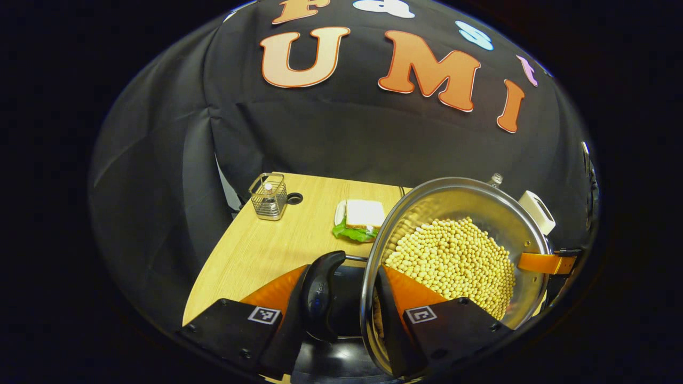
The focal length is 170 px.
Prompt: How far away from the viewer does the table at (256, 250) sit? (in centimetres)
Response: Around 31.1 cm.

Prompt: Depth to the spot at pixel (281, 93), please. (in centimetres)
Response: Its depth is about 42.8 cm.

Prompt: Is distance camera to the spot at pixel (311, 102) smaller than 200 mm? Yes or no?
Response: No

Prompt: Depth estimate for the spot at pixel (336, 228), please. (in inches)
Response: Depth: 14.7 in.

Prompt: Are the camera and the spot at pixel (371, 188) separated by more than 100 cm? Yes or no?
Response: No

